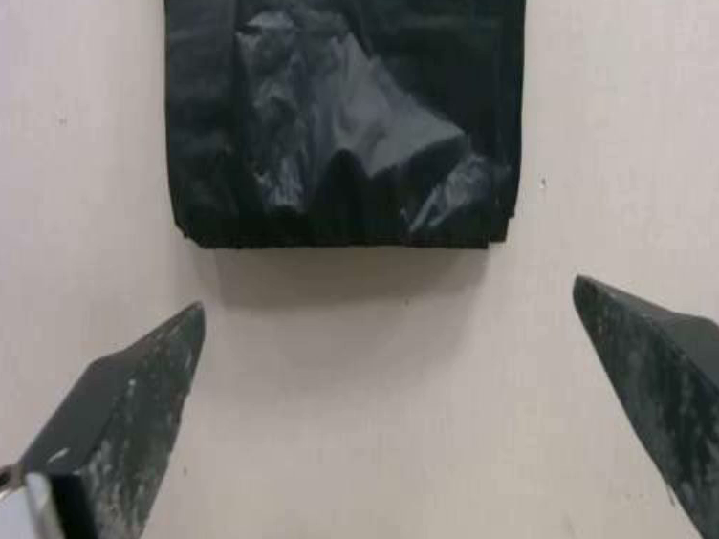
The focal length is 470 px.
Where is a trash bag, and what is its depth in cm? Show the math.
Location: (345, 45)
Opposite edges: (166, 80), (521, 80)
Apparent size = 521 - 166 = 355 px
True size ≈ 30.3 cm
Depth = focal length · true size / apparent size = 470 · 30.3 / 355 = 40.1 cm
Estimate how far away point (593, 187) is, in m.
0.429
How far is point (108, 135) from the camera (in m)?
0.477
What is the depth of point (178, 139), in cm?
40.4
